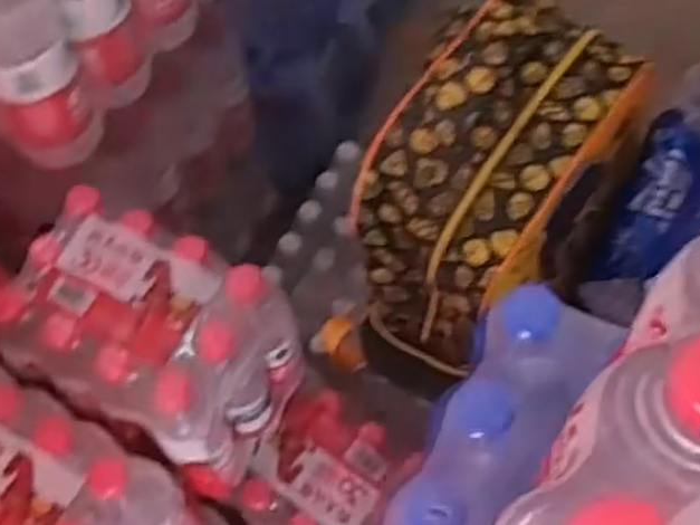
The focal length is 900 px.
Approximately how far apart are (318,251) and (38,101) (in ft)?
1.834

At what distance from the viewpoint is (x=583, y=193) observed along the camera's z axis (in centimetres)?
75.9

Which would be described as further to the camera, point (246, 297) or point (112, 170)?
point (112, 170)

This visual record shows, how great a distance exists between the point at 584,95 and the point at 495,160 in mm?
102

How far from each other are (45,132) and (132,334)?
0.223 meters

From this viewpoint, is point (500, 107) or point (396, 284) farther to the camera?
point (396, 284)

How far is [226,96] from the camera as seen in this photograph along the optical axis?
3.760 feet

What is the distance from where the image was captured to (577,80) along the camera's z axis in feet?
2.390

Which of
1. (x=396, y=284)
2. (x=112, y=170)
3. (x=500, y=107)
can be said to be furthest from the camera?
(x=112, y=170)

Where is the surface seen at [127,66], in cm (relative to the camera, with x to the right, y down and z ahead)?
(-22.6, -20.0, 91.6)

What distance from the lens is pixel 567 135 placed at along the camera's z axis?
71.5 cm

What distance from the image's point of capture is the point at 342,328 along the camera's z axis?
0.978 m

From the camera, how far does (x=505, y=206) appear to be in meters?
0.686

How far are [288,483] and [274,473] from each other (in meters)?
0.019

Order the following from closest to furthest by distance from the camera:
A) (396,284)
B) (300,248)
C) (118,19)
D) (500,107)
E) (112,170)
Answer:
(500,107)
(396,284)
(118,19)
(112,170)
(300,248)

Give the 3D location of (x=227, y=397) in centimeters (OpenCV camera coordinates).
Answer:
(-11.1, 12.1, 81.2)

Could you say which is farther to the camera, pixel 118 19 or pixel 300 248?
pixel 300 248

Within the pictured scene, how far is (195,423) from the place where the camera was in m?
0.800

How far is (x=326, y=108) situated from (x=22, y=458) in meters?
0.827

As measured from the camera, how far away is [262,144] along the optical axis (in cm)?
141.2

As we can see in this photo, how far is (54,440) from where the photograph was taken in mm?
750

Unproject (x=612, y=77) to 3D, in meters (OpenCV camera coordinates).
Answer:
(0.214, -0.151, 0.732)

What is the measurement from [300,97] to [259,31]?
234mm
